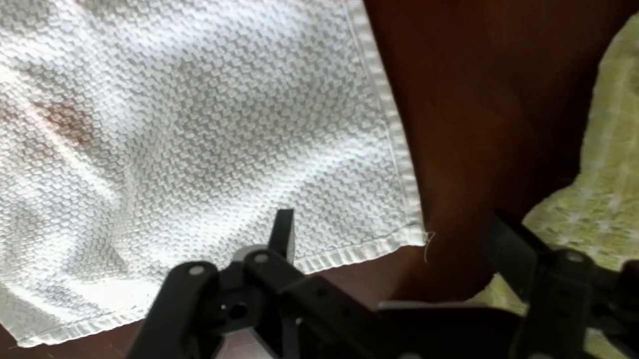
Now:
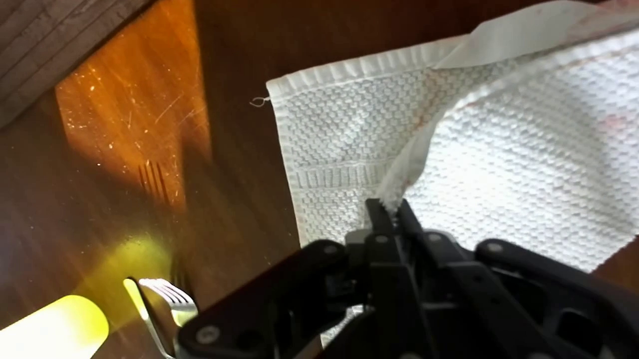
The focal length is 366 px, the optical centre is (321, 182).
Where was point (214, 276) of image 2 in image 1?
out of view
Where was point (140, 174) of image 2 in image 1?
out of view
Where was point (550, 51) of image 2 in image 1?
out of view
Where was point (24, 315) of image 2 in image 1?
out of view
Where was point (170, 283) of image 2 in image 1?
out of view
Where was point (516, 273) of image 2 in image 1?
on the gripper
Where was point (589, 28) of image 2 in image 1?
out of view
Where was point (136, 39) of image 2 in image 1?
out of view
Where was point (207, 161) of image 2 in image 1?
out of view
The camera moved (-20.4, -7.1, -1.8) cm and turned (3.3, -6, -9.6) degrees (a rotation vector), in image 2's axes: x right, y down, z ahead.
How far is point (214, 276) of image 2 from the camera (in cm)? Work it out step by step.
Same point in image 1: out of view, so can't triangulate
Depth by eye ≈ 29.6 cm
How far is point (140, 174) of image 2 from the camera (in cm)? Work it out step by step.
Same point in image 1: out of view, so can't triangulate
Depth by eye ≈ 27.7 cm
